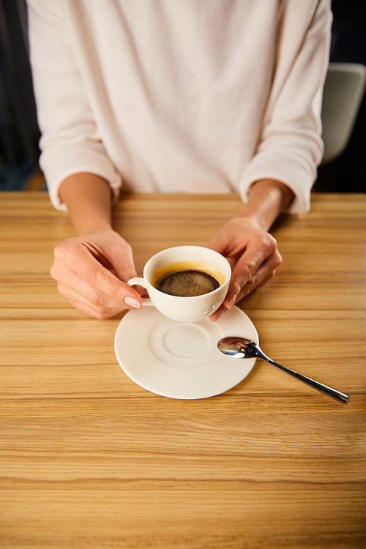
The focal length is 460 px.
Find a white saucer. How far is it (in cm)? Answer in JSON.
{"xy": [181, 353], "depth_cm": 44.9}
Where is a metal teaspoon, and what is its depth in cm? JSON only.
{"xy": [255, 351], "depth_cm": 44.9}
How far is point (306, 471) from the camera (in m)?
0.371
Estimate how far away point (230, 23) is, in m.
0.662
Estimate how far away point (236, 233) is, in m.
0.560
